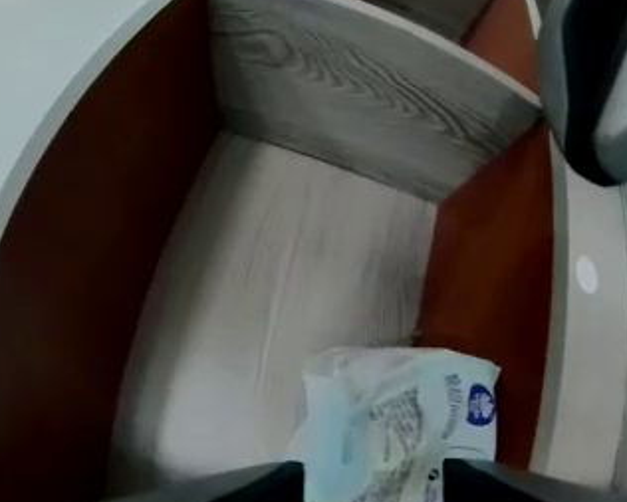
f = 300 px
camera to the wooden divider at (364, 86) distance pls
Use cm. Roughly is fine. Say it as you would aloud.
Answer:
Eighteen centimetres
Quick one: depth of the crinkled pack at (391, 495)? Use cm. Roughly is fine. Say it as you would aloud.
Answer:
Eight centimetres
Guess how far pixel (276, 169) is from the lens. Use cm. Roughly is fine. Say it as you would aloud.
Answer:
Twenty-five centimetres
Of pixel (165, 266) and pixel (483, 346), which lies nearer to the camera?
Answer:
Pixel (483, 346)
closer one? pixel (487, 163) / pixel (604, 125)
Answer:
Pixel (604, 125)
